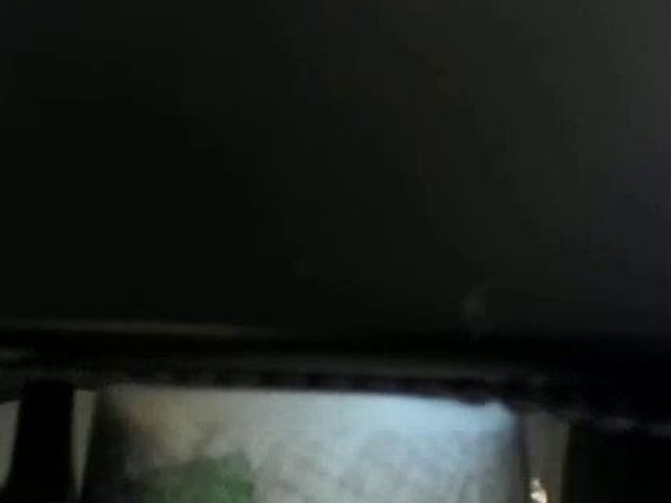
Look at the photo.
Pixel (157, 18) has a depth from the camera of 12cm.
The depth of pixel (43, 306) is 12cm.
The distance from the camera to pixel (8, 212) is 12cm.
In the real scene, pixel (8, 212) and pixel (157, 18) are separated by 3cm, point to point.
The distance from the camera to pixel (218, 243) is 12cm.
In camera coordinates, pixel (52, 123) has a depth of 12cm.
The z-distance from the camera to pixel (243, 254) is 12cm.
